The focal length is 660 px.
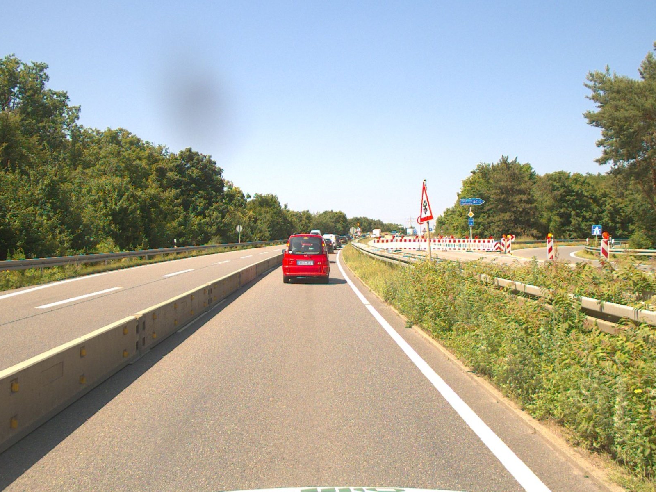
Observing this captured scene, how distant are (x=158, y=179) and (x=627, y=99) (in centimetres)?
4386

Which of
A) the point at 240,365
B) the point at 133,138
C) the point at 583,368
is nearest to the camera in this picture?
the point at 583,368

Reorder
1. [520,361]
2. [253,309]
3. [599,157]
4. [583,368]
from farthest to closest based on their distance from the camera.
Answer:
[599,157] → [253,309] → [520,361] → [583,368]

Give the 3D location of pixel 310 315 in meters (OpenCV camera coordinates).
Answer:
(-0.34, 1.33, 13.25)

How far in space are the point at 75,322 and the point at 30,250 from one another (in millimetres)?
16142

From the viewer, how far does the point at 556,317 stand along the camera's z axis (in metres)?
6.80

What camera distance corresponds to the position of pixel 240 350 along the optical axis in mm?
9198

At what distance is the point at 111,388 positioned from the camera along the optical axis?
6667mm

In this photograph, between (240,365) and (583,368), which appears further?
(240,365)

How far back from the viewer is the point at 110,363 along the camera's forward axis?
7.09 m

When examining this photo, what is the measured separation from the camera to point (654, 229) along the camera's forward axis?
56999 millimetres

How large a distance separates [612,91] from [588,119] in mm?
2496

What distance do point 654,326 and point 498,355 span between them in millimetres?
1786

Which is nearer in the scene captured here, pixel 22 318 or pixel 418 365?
pixel 418 365

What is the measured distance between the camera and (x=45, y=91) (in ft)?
196

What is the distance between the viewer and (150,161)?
68.6 m

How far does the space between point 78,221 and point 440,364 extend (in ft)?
110

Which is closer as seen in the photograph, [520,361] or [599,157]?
[520,361]

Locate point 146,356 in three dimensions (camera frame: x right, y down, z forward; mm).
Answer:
(-2347, 1357, 8534)

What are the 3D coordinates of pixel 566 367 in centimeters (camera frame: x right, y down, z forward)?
(198, 96, 554)

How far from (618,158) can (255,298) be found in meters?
48.5

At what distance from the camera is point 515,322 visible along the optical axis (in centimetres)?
702

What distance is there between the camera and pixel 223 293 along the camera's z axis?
1636 centimetres
